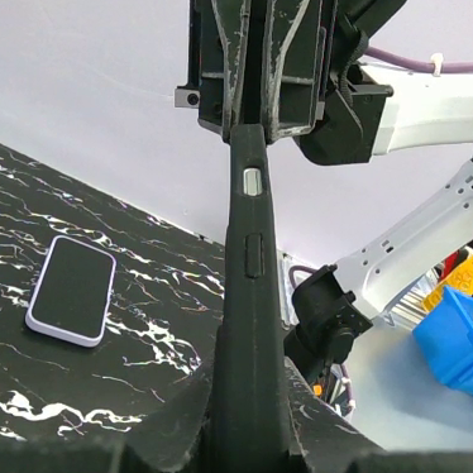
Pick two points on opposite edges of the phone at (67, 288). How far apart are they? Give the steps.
Real size ~ 7.4 cm
Edge pixels: (38, 279), (107, 302)
Apparent size = sqrt((107 - 38)**2 + (302 - 279)**2) = 73 px
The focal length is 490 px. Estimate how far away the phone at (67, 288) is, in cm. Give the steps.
Distance = focal length * real size / apparent size = 490 * 7.4 / 73 = 49.7 cm
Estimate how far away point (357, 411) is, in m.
0.670
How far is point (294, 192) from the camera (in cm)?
84.0
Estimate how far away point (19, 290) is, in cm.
50.4
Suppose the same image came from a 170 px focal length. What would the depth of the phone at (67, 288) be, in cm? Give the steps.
Distance = focal length * real size / apparent size = 170 * 7.4 / 73 = 17.2 cm
